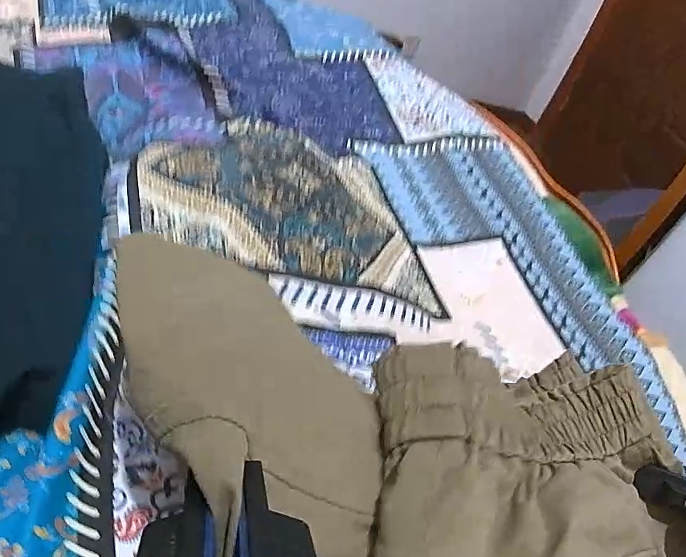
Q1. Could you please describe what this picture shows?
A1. A gripper is at an olive-brown garment with a gathered elastic edge, which lies on a colorful patterned bedspread next to a dark piece of fabric.

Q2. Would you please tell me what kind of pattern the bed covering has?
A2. It has a patchwork-style pattern of differently decorated patches, with stitch-like markings along many of their edges.

Q3. How far is the patterned blue bedspread @ <288, 100> from where the picture was taken? Round it.
A3. Roughly 52 centimetres.

Q4. If I'm looking through this camera, how far away is the spot at pixel <334, 196>? Round it.
A4. Somewhere near 37 centimetres.

Q5. how about the waistband @ <569, 389>, is it farther than 16 centimetres from the camera
Reply YES or NO.
A5. YES

Q6. what depth is the spot at pixel <502, 150> at
Round it.
A6. Somewhere near 54 centimetres.

